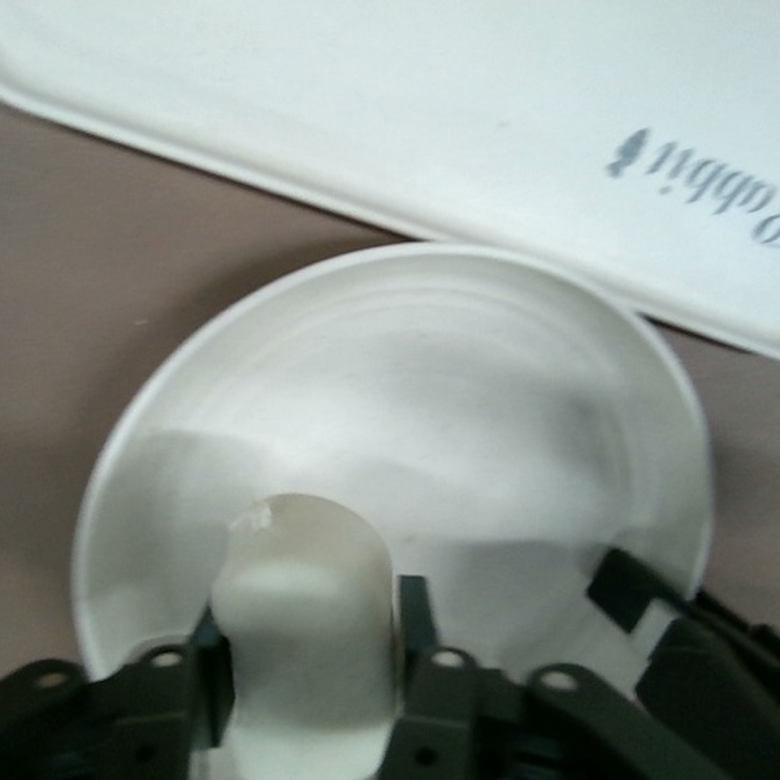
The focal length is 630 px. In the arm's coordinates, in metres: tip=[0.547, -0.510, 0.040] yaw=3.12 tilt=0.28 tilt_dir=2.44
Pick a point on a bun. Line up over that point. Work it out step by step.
Bun: at (306, 618)
Going straight down, the gripper lands at: (323, 635)
Gap right in the picture ~ -0.008 m
Gap up in the picture ~ 0.028 m
Picture right, in the arm's axes = (cos(yaw), sin(yaw)) = (cos(3.12), sin(3.12)) = (-1.000, 0.022)
Picture up, in the arm's axes = (-sin(yaw), cos(yaw)) = (-0.022, -1.000)
Move = gap right * picture right + gap up * picture up = -0.008 * (-1.000, 0.022) + 0.028 * (-0.022, -1.000) = (0.007, -0.028) m
Goal = tip + move = (0.547, -0.510) + (0.007, -0.028) = (0.554, -0.538) m
Length of the move = sqrt(0.007**2 + (-0.028)**2) = 0.029 m
Lined up already (within 0.02 m)? 0.029 >= 0.02, so no
